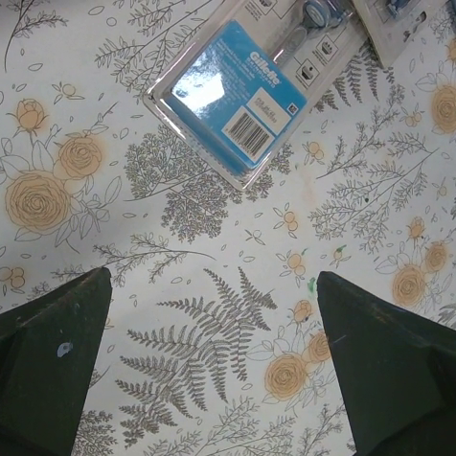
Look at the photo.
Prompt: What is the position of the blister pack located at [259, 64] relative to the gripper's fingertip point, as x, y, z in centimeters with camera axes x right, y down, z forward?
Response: 3.1, -13.7, 11.5

